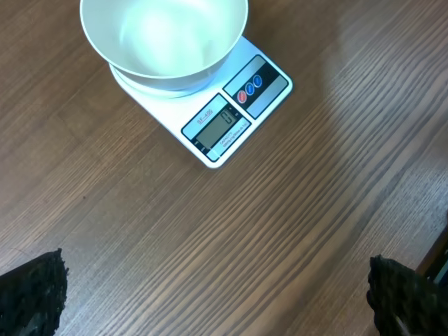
the white scale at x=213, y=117 offset from the gripper tips along pointing direction (cm): 29
the white scale L/R of the fingertips: left
